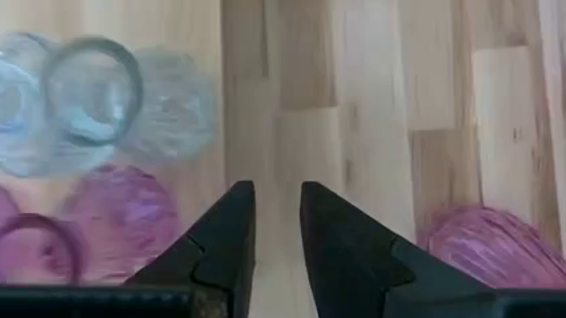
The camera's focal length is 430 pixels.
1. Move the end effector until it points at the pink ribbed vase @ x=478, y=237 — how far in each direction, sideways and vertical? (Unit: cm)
13.4 centimeters to the right and 10.0 centimeters down.
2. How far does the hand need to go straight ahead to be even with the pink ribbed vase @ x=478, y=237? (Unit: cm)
12.9 centimeters.
